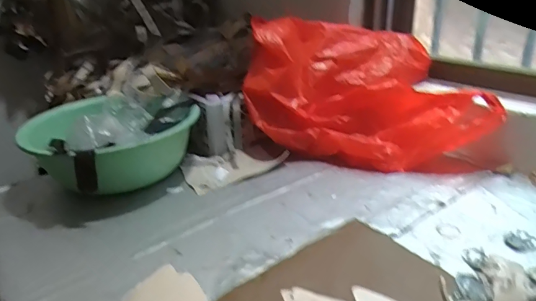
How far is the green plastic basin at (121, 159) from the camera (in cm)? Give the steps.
Endpoints: (15, 135), (185, 153)
True span ≈ 33.4 cm
Apparent span = sqrt((185 - 15)^2 + (153 - 135)^2) = 171 px
Focal length ≈ 420 px
Depth = focal length * true span / apparent span = 420 * 33.4 / 171 = 82.0 cm
